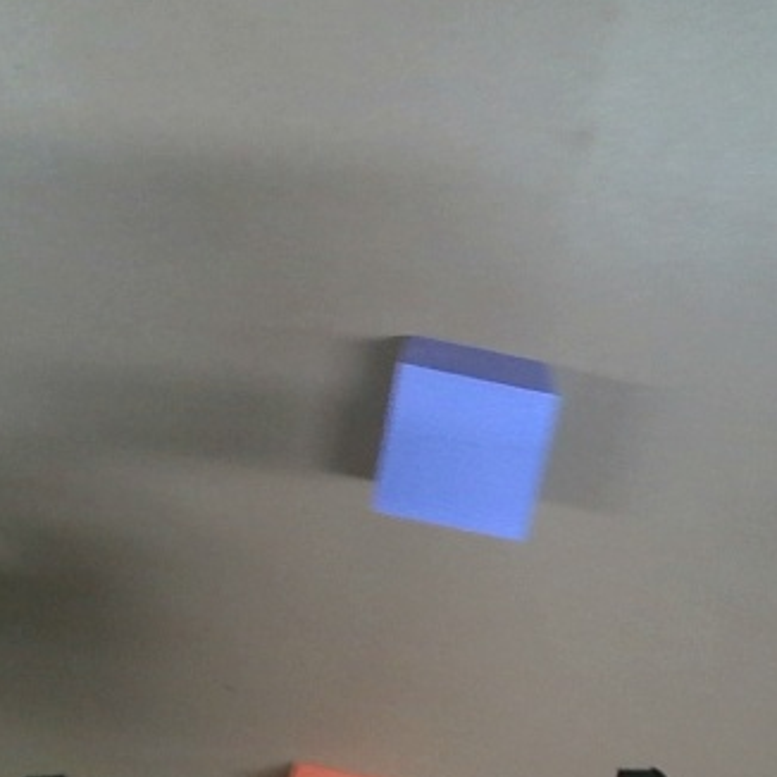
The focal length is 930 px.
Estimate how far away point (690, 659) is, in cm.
43.1
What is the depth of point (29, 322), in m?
0.40
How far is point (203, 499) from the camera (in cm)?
42.4
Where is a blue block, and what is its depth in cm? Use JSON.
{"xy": [473, 415], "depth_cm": 33.7}
